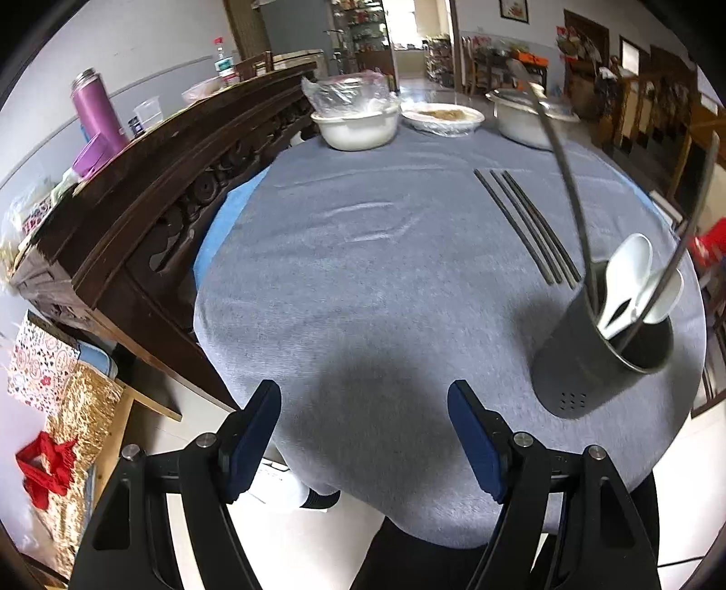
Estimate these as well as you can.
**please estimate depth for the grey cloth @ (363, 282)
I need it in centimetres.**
Roughly 27.8 cm from the viewpoint.

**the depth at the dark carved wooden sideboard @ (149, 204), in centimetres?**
I'd estimate 27.5 cm.

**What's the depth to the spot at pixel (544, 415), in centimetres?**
It's 17.4 cm away.

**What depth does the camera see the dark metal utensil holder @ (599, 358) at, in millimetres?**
107 mm, roughly.

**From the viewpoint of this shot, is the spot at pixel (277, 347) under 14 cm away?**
no

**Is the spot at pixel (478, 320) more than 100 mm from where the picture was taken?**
yes

